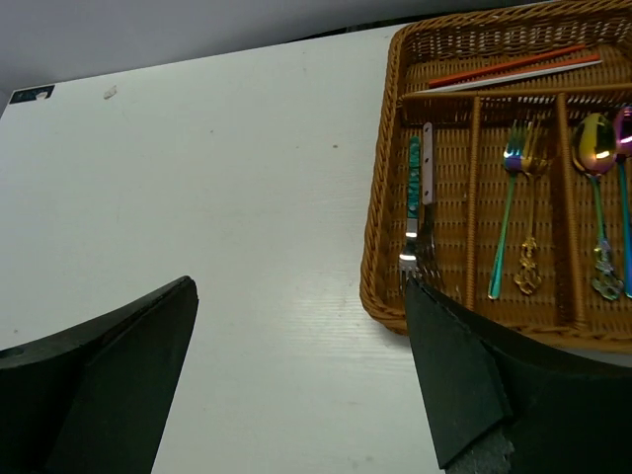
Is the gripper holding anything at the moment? No, its dark fingers are open with nothing held between them.
The iridescent fork at (509, 212): more than 800 mm from the lens or not? No
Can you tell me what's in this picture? A robot gripper's dark fingers are open above a pale tabletop, with a brown woven basket at the right holding colourful forks, spoons and two thin sticks in separate compartments.
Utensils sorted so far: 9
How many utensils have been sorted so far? So far, 9 utensils have been sorted.
depth from camera for the point at (546, 241) Seen from the camera, the point at (546, 241) lies at a depth of 408 mm.
What's the depth to the silver fork at (428, 189)? The range from the camera to the silver fork at (428, 189) is 449 mm.
From where this photo was taken, how far away is the green-handled fork at (412, 201)? From the viewpoint of this photo, the green-handled fork at (412, 201) is 449 mm away.
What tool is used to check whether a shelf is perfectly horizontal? A spirit level.
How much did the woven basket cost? I can't tell the basket's price from the photo.
